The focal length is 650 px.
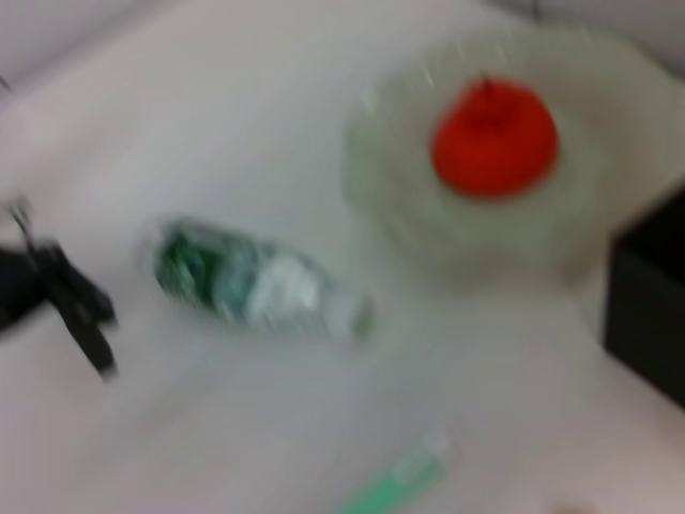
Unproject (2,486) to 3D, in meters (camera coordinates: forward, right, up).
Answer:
(0.445, -0.236, -0.155)

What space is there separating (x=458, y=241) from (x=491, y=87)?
0.107m

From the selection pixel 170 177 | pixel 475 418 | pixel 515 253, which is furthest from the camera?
pixel 170 177

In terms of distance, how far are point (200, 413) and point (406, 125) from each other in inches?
10.19

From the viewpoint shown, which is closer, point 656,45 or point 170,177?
point 656,45

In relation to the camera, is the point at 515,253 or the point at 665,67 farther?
the point at 665,67

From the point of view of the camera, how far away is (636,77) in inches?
17.85

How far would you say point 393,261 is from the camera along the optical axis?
1.530 feet

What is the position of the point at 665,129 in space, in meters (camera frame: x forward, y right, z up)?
(0.433, 0.209, 0.086)

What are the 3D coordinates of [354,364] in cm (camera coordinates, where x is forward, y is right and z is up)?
(41.9, 0.3, -6.9)

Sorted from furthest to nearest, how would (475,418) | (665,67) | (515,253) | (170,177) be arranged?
(170,177)
(665,67)
(515,253)
(475,418)

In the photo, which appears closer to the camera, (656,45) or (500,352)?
(500,352)

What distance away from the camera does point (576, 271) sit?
1.359ft

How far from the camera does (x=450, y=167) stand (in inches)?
18.04

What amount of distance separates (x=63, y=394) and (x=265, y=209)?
0.209 m

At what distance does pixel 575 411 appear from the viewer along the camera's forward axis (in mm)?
358

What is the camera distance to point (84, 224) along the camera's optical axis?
1.990ft

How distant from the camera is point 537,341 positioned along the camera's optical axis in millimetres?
392

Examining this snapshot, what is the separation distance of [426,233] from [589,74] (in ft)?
0.540

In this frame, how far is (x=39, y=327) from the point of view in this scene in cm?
53.4

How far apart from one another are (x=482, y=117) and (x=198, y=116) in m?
0.340

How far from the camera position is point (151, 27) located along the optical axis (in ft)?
2.729

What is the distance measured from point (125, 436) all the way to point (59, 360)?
0.347 feet
